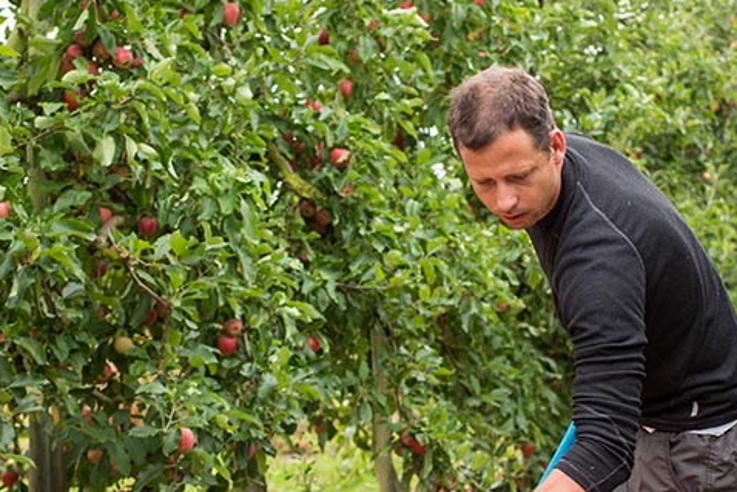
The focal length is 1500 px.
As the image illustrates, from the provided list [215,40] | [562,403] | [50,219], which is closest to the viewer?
[50,219]

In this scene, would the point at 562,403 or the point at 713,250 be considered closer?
the point at 562,403

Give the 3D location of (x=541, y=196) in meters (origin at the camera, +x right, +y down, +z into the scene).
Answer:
(0.34, -0.10, 2.98)

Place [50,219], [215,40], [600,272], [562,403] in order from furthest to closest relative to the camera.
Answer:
[562,403] > [215,40] > [50,219] > [600,272]

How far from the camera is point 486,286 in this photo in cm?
625

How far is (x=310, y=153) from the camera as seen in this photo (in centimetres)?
579

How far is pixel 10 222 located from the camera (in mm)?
4220

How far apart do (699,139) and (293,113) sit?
574cm

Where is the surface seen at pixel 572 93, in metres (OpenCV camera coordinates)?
(1.13, -0.85, 8.33)

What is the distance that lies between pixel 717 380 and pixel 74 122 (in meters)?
2.13

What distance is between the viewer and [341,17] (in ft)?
19.6

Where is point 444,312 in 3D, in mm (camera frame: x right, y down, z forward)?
(329, 286, 6466)

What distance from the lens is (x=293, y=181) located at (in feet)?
18.6

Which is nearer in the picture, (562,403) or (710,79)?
(562,403)

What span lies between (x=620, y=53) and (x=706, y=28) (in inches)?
151

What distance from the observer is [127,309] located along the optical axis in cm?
459

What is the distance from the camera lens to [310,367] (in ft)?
18.0

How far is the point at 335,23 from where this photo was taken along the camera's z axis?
598 cm

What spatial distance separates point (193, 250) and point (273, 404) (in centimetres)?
64

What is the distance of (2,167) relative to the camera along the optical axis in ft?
13.9

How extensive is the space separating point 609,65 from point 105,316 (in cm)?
460

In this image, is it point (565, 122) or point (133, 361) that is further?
point (565, 122)

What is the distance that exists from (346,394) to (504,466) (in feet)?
6.20
